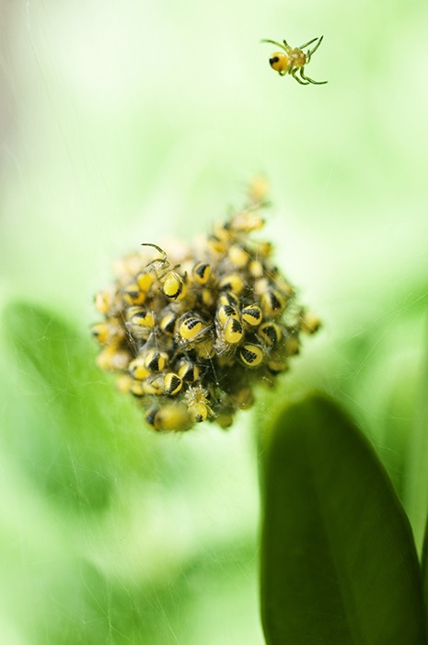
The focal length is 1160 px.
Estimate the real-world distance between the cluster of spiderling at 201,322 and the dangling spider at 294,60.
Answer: Somewhere around 0.018 m.
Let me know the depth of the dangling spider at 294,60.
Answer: I'd say 0.070 m.
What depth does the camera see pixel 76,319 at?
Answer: The camera is 0.070 m from pixel 76,319.
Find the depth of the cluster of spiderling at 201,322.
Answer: Maybe 0.062 m.
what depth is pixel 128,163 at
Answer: Looks like 0.071 m.
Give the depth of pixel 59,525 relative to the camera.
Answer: About 0.069 m.
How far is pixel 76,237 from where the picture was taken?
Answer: Depth: 0.070 m.
